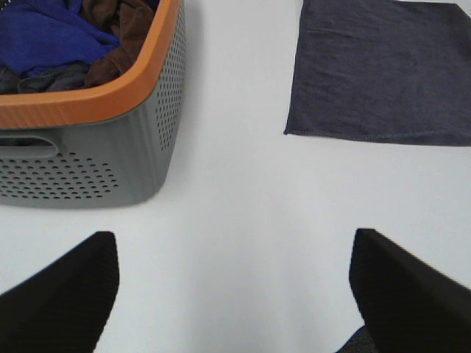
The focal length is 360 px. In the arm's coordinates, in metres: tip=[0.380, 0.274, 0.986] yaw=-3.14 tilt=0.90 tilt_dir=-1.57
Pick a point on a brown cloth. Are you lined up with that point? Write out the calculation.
Brown cloth: pixel (126, 18)
Going straight down, the gripper lands at: (225, 335)
Offset right in the image ~ -0.129 m
Offset up in the image ~ 0.350 m
Image right, in the arm's axes = (cos(yaw), sin(yaw)) = (cos(-3.14), sin(-3.14)) = (-1.000, -0.002)
Image up, in the arm's axes = (-sin(yaw), cos(yaw)) = (0.002, -1.000)
Move = offset right * image right + offset up * image up = -0.129 * (-1.000, -0.002) + 0.350 * (0.002, -1.000) = (0.130, -0.350) m
Target = tip + move = (0.380, 0.274) + (0.130, -0.350) = (0.510, -0.076) m
Distance to move = sqrt(0.130**2 + (-0.350)**2) = 0.373 m
Lined up (within 0.02 m)? 0.373 >= 0.02, so no
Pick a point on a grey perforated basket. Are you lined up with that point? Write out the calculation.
Grey perforated basket: pixel (112, 162)
Going straight down, the gripper lands at: (225, 335)
Offset right in the image ~ -0.101 m
Offset up in the image ~ 0.123 m
Image right, in the arm's axes = (cos(yaw), sin(yaw)) = (cos(-3.14), sin(-3.14)) = (-1.000, -0.002)
Image up, in the arm's axes = (-sin(yaw), cos(yaw)) = (0.002, -1.000)
Move = offset right * image right + offset up * image up = -0.101 * (-1.000, -0.002) + 0.123 * (0.002, -1.000) = (0.101, -0.123) m
Target = tip + move = (0.380, 0.274) + (0.101, -0.123) = (0.481, 0.151) m
Distance to move = sqrt(0.101**2 + (-0.123)**2) = 0.159 m
Lined up (within 0.02 m)? 0.159 >= 0.02, so no
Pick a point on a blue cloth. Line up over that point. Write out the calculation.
Blue cloth: pixel (45, 36)
Going straight down, the gripper lands at: (225, 335)
Offset right in the image ~ -0.223 m
Offset up in the image ~ 0.318 m
Image right, in the arm's axes = (cos(yaw), sin(yaw)) = (cos(-3.14), sin(-3.14)) = (-1.000, -0.002)
Image up, in the arm's axes = (-sin(yaw), cos(yaw)) = (0.002, -1.000)
Move = offset right * image right + offset up * image up = -0.223 * (-1.000, -0.002) + 0.318 * (0.002, -1.000) = (0.224, -0.318) m
Target = tip + move = (0.380, 0.274) + (0.224, -0.318) = (0.604, -0.044) m
Distance to move = sqrt(0.224**2 + (-0.318)**2) = 0.389 m
Lined up before moving (within 0.02 m)? 0.389 >= 0.02, so no
